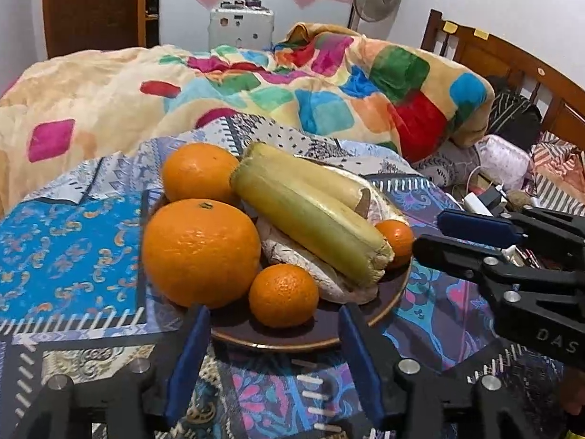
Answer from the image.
Tell me: is the wooden headboard at (492, 55) closer to or farther from the camera than the small orange at (283, 296)?
farther
The gripper's maximum opening is 2.8 inches. Is the small orange at (283, 296) narrow enough to go between the fingers? Reply YES or NO.
YES
Which way, left or right, should the small orange at (283, 296) be dragged across the image to reach the wooden headboard at (492, 55)?
right
The small orange at (283, 296) remains still. In the picture, must the wooden headboard at (492, 55) travel down or up to get to it?
down
